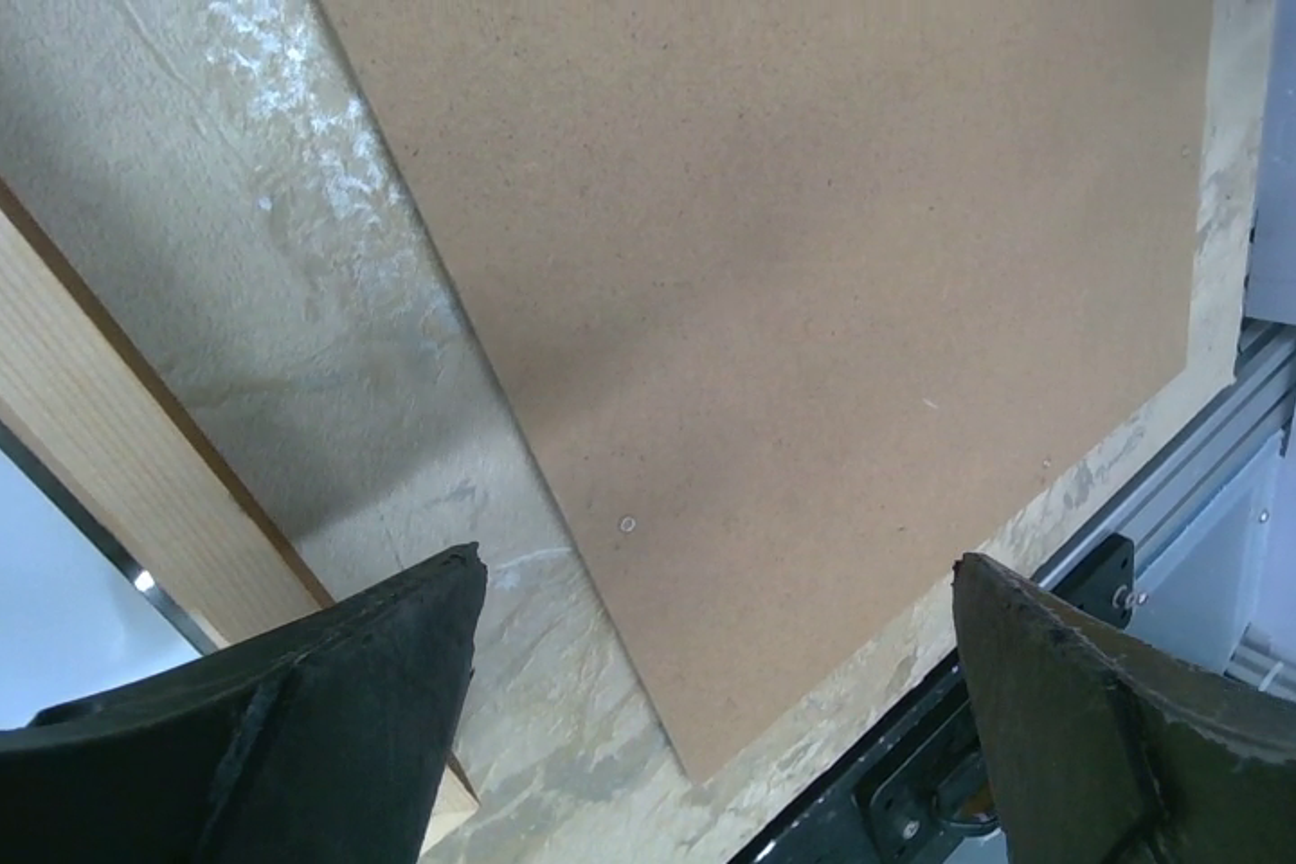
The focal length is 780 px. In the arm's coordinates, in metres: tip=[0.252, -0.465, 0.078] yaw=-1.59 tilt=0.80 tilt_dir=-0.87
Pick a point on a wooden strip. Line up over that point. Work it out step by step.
Wooden strip: pixel (78, 396)
Going straight down, the gripper lands at: (583, 473)
Offset right in the image ≈ -0.088 m
Offset up in the image ≈ 0.039 m
Image right, in the arm's axes = (cos(yaw), sin(yaw)) = (cos(-1.59), sin(-1.59)) = (-0.019, -1.000)
Image up, in the arm's axes = (-sin(yaw), cos(yaw)) = (1.000, -0.019)
Move = offset right × image right + offset up × image up = -0.088 × (-0.019, -1.000) + 0.039 × (1.000, -0.019) = (0.041, 0.087) m
Target = tip + move = (0.252, -0.465) + (0.041, 0.087) = (0.293, -0.378) m
Length of the move = √(0.041² + 0.087²) = 0.096 m
Lined up before the move (within 0.02 m)? 0.096 ≥ 0.02, so no
